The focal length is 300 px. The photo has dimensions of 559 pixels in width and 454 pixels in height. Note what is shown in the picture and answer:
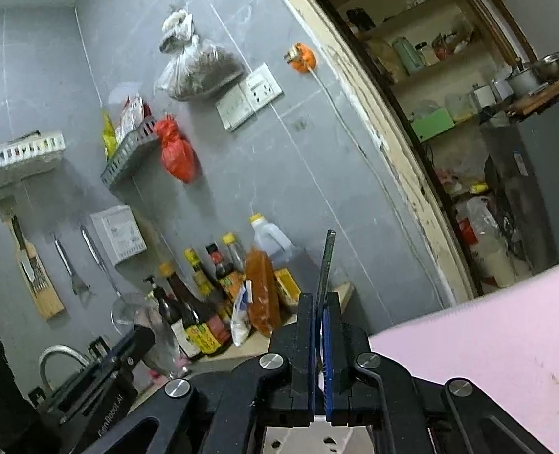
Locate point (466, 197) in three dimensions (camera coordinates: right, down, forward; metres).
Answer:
(1.053, -0.167, 1.459)

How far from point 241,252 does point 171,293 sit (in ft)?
0.783

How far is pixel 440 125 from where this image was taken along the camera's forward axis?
4.688ft

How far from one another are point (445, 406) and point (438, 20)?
82.06 inches

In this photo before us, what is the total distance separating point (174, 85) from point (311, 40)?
329 mm

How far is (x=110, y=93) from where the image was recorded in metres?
0.884

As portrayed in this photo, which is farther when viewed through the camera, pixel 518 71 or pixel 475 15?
pixel 475 15

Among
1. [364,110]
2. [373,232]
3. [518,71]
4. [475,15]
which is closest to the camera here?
[364,110]

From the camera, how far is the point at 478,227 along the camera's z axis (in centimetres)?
126.0

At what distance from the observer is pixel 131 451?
0.049 metres

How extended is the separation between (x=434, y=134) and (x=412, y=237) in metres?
1.157

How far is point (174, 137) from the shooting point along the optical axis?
29.01 inches

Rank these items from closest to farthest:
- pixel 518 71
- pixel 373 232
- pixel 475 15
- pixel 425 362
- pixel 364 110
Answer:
pixel 425 362, pixel 364 110, pixel 373 232, pixel 518 71, pixel 475 15

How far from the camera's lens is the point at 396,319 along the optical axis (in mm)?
678

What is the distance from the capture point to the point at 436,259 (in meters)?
0.596

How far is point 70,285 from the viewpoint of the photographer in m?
0.661

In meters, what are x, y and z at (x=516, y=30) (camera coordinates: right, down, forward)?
(1.225, -1.071, 0.958)

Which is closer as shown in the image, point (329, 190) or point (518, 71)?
point (329, 190)

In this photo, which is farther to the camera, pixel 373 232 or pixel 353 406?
pixel 373 232

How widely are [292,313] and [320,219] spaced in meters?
0.234

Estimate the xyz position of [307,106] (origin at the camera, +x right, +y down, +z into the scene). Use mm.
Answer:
(56, -258, 605)

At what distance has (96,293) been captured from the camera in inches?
28.17

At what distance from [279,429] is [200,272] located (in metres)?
0.622
